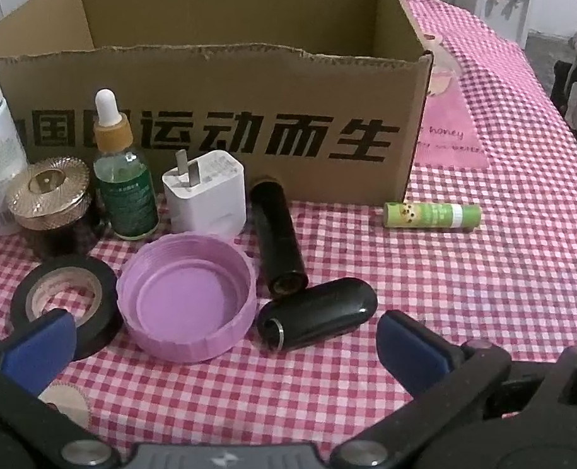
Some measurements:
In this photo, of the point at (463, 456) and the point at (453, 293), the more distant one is the point at (453, 293).
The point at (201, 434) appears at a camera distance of 20 cm.
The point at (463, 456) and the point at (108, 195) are 25 cm apart.
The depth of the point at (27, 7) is 32 cm.
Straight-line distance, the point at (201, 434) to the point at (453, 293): 16 cm.
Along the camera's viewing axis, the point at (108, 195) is 26 cm out.
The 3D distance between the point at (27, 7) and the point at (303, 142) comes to 27 cm.
